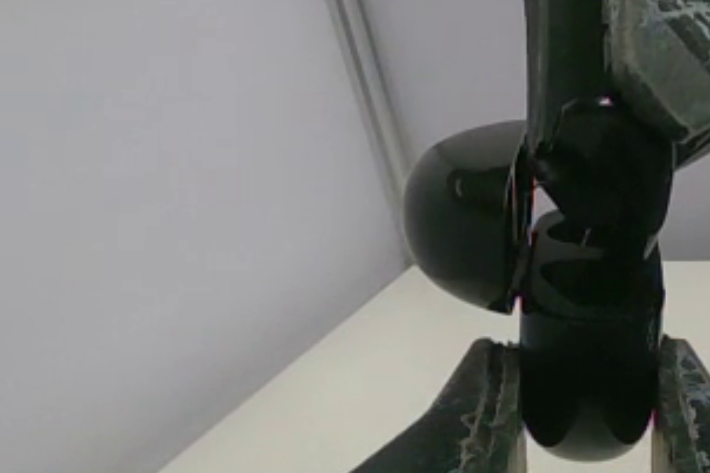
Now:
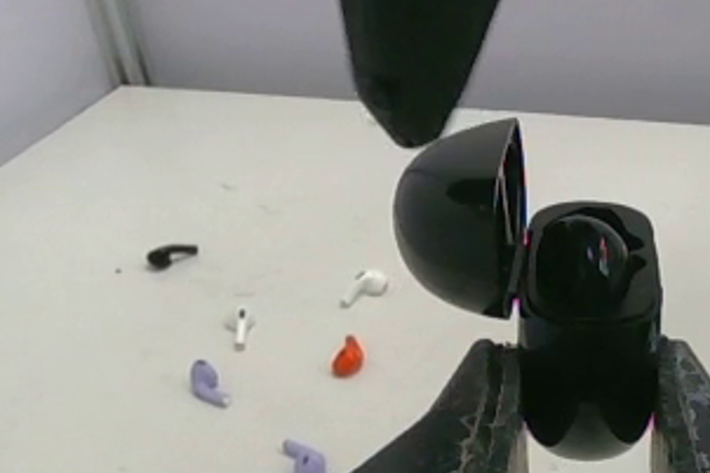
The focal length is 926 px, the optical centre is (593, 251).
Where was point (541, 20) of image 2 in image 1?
out of view
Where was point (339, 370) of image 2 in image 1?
out of view
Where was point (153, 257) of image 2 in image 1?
hidden
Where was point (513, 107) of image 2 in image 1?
out of view
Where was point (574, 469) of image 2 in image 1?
out of view
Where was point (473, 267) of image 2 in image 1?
moved
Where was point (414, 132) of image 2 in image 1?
moved
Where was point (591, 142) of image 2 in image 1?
out of view
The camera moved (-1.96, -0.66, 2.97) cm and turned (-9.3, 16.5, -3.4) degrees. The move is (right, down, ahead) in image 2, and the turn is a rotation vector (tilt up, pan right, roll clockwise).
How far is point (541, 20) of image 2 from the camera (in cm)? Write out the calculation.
In image 1: out of view, so can't triangulate
Depth by eye ≈ 80.4 cm
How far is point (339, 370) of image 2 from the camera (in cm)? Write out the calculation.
In image 1: out of view, so can't triangulate
Depth by eye ≈ 52.2 cm
